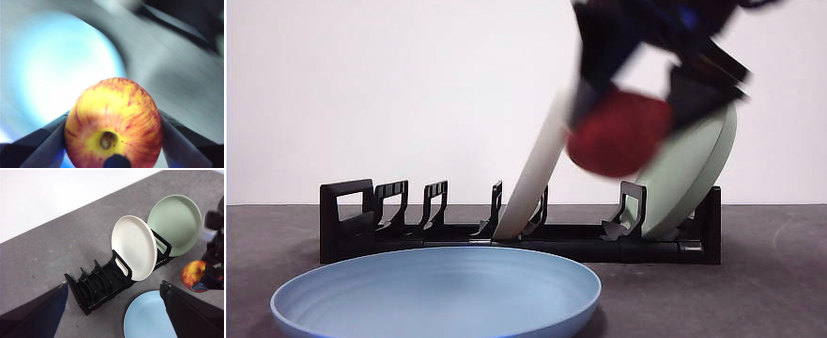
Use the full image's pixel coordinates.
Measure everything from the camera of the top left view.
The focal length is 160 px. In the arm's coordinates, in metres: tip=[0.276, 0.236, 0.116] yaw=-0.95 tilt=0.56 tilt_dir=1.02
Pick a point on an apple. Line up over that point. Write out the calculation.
Apple: at (113, 123)
Where the gripper would land: (114, 114)
Gap right in the picture ≈ 0.010 m
Gap up in the picture ≈ -0.002 m
Picture right, in the arm's axes = (cos(yaw), sin(yaw)) = (cos(-0.95), sin(-0.95)) = (0.582, -0.813)
Picture up, in the arm's axes = (-sin(yaw), cos(yaw)) = (0.813, 0.582)
Move = gap right × picture right + gap up × picture up = 0.010 × (0.582, -0.813) + (-0.002) × (0.813, 0.582) = (0.004, -0.009) m
Target = tip + move = (0.276, 0.236) + (0.004, -0.009) = (0.280, 0.227) m
Length of the move = √(0.004² + (-0.009)²) = 0.010 m
Lined up to begin with (within 0.02 m)? 0.010 < 0.02, so yes
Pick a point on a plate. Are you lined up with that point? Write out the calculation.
Plate: at (59, 66)
Where the gripper would land: (114, 114)
Gap right in the picture ≈ -0.118 m
Gap up in the picture ≈ 0.071 m
Picture right, in the arm's axes = (cos(yaw), sin(yaw)) = (cos(-0.95), sin(-0.95)) = (0.582, -0.813)
Picture up, in the arm's axes = (-sin(yaw), cos(yaw)) = (0.813, 0.582)
Move = gap right × picture right + gap up × picture up = -0.118 × (0.582, -0.813) + 0.071 × (0.813, 0.582) = (-0.011, 0.137) m
Target = tip + move = (0.276, 0.236) + (-0.011, 0.137) = (0.265, 0.373) m
Length of the move = √((-0.011)² + 0.137²) = 0.137 m
Lined up (within 0.02 m)? 0.137 ≥ 0.02, so no
